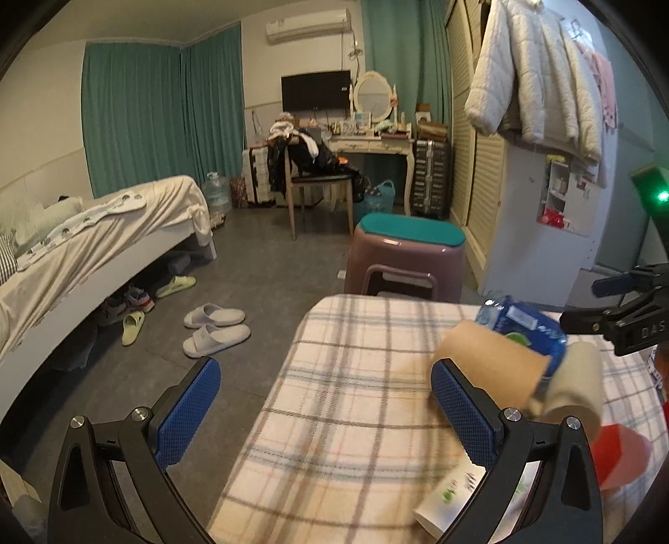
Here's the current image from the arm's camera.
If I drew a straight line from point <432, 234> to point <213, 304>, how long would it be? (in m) 0.950 m
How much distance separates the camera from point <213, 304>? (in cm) 110.3 cm
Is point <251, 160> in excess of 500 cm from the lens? no
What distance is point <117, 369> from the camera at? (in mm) 818 mm
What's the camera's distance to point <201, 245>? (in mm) 1473 mm
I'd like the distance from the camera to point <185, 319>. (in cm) 107.2 cm
